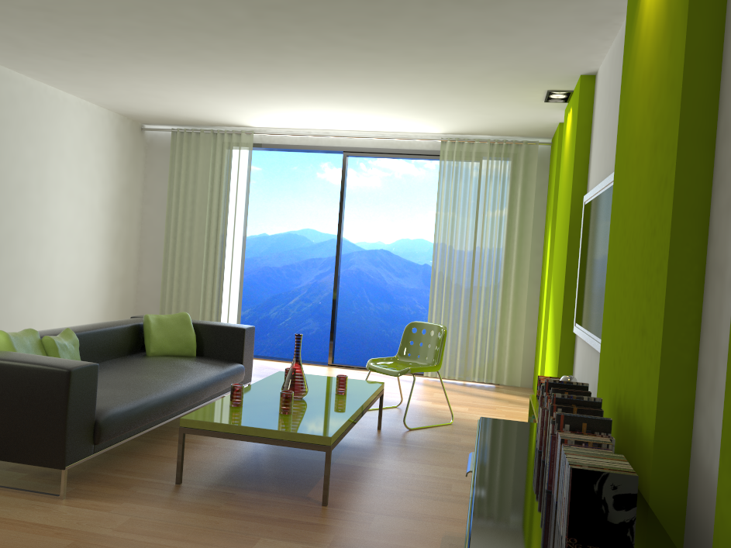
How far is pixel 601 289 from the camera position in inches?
143

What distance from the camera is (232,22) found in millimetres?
4228

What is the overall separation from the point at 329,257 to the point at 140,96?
7658mm

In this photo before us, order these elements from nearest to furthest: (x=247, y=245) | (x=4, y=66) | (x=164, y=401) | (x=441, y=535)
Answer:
1. (x=441, y=535)
2. (x=164, y=401)
3. (x=4, y=66)
4. (x=247, y=245)

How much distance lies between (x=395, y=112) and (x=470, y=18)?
8.52 ft

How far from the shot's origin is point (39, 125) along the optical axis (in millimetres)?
6224

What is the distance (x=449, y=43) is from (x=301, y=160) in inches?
381

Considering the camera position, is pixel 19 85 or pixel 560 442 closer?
pixel 560 442

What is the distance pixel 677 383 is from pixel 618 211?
1082 millimetres

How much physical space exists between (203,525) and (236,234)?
5.03 m

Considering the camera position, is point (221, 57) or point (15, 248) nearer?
point (221, 57)

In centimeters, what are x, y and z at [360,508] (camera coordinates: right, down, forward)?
(-2, 116, 341)

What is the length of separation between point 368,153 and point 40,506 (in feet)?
17.6

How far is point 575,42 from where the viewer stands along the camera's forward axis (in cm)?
417

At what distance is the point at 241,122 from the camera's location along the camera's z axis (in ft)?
24.5

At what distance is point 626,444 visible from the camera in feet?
7.85

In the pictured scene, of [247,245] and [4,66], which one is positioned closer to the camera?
[4,66]

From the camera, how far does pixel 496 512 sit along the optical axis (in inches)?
73.1

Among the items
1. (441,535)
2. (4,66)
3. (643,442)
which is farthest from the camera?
(4,66)

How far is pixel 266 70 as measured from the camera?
17.3 feet

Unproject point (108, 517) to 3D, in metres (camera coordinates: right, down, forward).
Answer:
(-1.15, 1.09, 3.06)

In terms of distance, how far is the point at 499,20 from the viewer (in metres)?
3.89

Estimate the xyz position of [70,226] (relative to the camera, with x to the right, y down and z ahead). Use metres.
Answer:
(-2.95, -0.47, 6.80)
